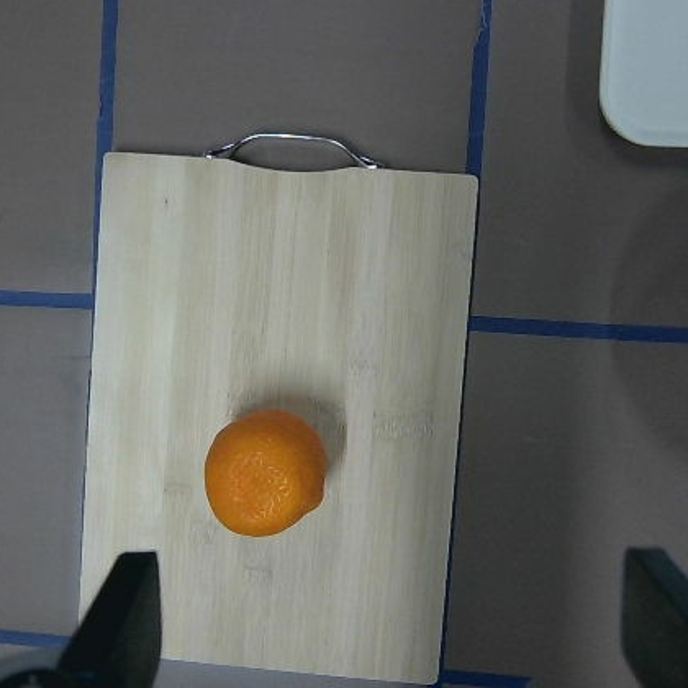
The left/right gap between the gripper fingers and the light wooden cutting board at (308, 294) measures 1.0 inches left.
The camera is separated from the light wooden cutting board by 19.3 inches.
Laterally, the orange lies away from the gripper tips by 1.9 inches left.
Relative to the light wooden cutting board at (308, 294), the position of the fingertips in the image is lower.
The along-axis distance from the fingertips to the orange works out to 10.2 inches.
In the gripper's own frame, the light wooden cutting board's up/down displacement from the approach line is 0.9 inches up.
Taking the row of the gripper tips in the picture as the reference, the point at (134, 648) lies below it.
